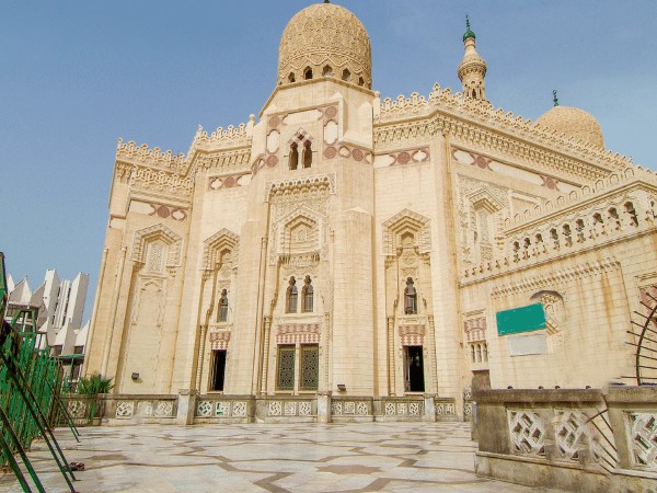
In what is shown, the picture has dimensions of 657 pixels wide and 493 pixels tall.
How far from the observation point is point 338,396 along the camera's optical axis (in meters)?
14.0

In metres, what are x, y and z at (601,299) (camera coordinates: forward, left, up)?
(12.94, -7.31, -1.42)

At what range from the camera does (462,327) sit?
1701 centimetres

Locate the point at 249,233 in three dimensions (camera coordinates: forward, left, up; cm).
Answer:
(1918, 313, 50)

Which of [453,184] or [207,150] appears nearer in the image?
[453,184]

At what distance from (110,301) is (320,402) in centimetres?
1211

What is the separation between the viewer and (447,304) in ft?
56.5

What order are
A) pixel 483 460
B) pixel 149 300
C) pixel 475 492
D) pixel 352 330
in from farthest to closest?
pixel 149 300 > pixel 352 330 > pixel 483 460 > pixel 475 492

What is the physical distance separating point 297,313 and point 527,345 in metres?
8.08

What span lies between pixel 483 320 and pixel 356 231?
5.46 metres

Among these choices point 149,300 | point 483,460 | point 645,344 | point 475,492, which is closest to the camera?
point 475,492

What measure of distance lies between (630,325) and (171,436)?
11.1 metres

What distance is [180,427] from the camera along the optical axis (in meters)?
11.4

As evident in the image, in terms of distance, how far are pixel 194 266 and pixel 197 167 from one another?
192 inches

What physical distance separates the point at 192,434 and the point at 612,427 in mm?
8023

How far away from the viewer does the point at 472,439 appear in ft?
27.3

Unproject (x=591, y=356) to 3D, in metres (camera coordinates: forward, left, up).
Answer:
(12.87, -7.01, -2.93)

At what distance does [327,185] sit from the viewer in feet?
62.7

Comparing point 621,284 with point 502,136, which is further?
point 502,136

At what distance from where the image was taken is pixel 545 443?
4047 mm

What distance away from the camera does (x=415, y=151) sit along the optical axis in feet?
64.2

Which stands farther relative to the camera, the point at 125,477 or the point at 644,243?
the point at 644,243

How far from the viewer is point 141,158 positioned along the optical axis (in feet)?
79.0
